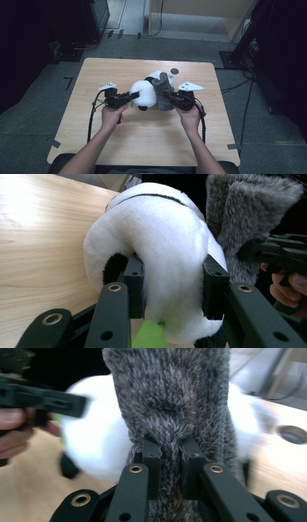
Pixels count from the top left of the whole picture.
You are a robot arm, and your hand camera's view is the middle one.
camera distance: point (232, 253) less than point (202, 235)? Format: JSON
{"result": false}
Is point (35, 283) farther from the camera than point (175, 260), or is it the other way around? Format: JSON
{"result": "point (35, 283)"}
How far are point (232, 253) and point (69, 290) from each other in cm? Format: JSON
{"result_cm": 19.6}
How far is point (13, 276) from where the picture was taken in cm? Format: JSON
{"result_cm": 16.3}
Find the real distance, not the image one, between point (13, 276) and point (35, 283). Give it in cm. Format: JSON
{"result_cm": 2.0}
